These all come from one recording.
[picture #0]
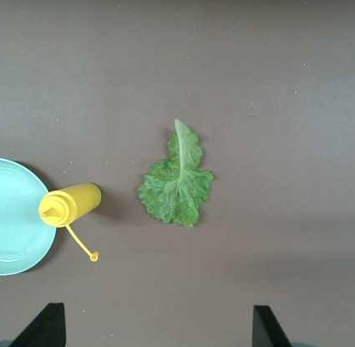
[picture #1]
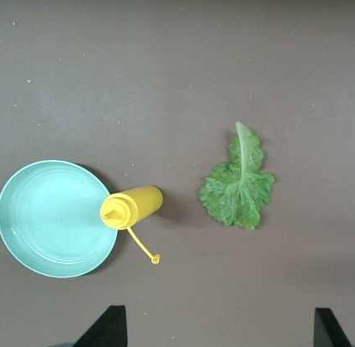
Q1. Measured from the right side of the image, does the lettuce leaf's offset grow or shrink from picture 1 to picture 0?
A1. grow

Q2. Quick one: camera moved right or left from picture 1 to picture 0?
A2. right

